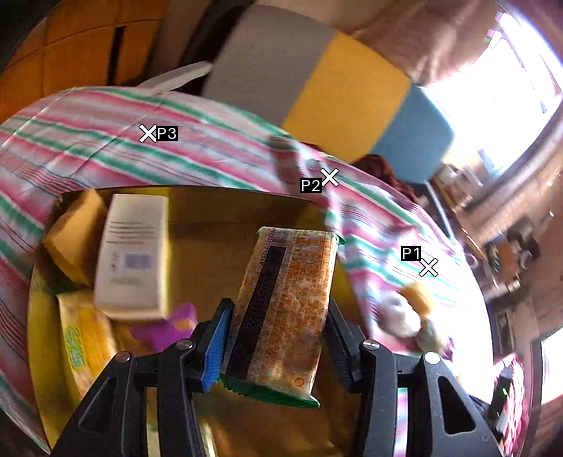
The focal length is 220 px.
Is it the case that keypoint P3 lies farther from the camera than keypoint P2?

No

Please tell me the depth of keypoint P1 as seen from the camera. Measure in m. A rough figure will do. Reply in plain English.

The depth is 0.41 m.

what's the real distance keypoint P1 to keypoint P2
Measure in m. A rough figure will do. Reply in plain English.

I get 0.31 m.

